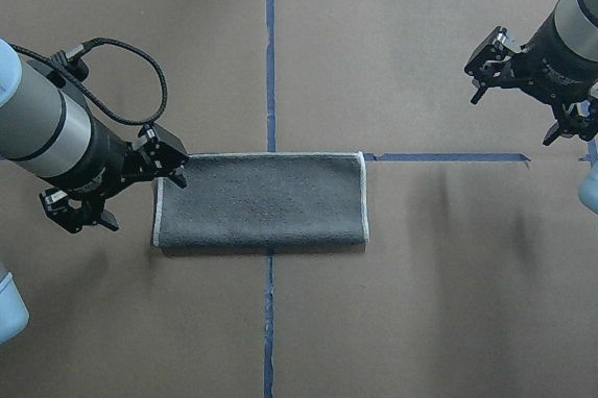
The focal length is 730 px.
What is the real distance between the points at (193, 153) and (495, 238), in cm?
37.4
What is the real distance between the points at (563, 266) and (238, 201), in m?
0.388
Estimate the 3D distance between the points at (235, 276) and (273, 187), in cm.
11.8
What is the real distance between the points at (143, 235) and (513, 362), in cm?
44.8
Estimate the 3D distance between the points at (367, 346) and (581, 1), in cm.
41.1
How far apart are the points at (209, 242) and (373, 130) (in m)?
0.250
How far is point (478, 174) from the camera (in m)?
0.893
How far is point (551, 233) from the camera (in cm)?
86.4
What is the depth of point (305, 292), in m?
0.834
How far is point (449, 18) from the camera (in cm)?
97.5
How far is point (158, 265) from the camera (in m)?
0.849
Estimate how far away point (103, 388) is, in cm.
79.6
